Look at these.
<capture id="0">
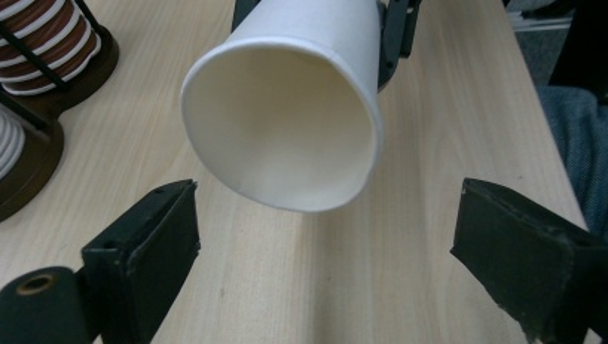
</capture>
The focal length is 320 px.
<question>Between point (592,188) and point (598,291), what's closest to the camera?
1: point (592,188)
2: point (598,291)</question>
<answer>2: point (598,291)</answer>
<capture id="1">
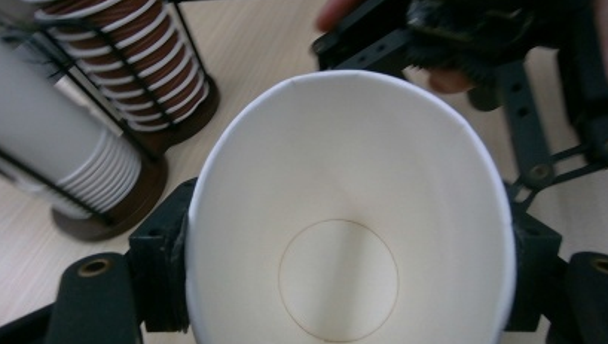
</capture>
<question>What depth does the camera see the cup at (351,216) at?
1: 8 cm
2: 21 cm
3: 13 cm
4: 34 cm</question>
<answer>3: 13 cm</answer>
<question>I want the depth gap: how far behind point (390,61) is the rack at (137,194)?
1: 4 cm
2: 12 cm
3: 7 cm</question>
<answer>2: 12 cm</answer>
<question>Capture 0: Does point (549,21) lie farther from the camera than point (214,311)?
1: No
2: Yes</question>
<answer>2: Yes</answer>
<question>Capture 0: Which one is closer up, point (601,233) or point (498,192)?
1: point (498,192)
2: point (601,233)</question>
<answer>1: point (498,192)</answer>
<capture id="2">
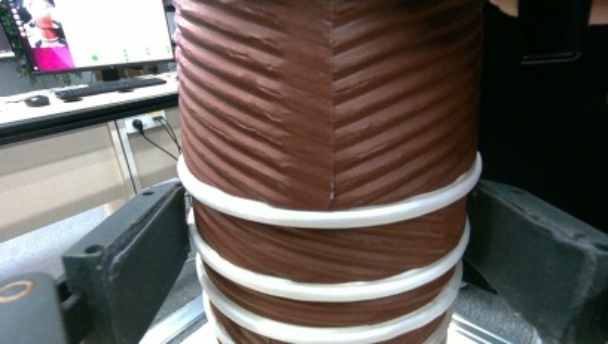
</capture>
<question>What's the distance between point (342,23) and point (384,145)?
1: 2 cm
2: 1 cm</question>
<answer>1: 2 cm</answer>
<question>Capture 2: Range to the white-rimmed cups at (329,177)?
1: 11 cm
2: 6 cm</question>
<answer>2: 6 cm</answer>
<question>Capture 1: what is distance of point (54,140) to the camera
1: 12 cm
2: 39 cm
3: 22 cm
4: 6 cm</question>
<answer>3: 22 cm</answer>
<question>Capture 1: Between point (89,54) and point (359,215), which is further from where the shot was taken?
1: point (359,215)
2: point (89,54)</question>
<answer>2: point (89,54)</answer>
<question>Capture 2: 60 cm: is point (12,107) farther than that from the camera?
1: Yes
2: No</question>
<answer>1: Yes</answer>
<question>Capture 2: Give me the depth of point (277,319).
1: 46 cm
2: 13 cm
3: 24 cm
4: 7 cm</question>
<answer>4: 7 cm</answer>
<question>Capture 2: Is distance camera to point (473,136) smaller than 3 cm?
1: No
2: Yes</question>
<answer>1: No</answer>
